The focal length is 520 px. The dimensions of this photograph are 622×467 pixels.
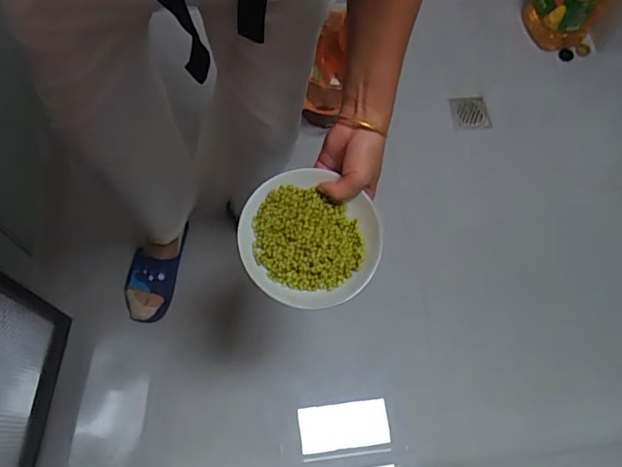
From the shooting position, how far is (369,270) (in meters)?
0.566

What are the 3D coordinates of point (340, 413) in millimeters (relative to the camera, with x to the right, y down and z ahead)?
(62, 373, 1085)

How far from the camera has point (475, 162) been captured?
53.69 inches

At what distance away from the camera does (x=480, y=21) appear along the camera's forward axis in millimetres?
1424

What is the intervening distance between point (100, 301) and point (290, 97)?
28.89 inches

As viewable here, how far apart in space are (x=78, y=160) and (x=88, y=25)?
0.211 m

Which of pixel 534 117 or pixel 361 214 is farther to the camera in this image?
pixel 534 117

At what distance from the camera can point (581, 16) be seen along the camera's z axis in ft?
4.496

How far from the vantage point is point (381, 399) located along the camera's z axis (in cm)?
111.1

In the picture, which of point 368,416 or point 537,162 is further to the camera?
point 537,162

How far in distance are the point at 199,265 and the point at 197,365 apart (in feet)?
0.751

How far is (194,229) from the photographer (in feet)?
4.050

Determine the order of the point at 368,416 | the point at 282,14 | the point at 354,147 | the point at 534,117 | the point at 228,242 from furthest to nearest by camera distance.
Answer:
the point at 534,117 > the point at 228,242 > the point at 368,416 > the point at 282,14 > the point at 354,147

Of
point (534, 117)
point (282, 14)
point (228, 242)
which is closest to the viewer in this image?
point (282, 14)

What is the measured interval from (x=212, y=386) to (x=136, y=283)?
0.273 meters

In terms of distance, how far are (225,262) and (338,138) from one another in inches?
27.84

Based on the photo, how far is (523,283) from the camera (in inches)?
48.90

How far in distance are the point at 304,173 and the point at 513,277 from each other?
2.755ft

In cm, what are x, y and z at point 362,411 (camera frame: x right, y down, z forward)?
(10.7, 36.9, 108.7)

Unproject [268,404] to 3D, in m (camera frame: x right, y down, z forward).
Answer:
(-0.090, 0.361, 1.103)

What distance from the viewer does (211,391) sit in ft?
3.690

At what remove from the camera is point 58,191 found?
118.7 cm

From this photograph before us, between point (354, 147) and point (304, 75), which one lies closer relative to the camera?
point (354, 147)
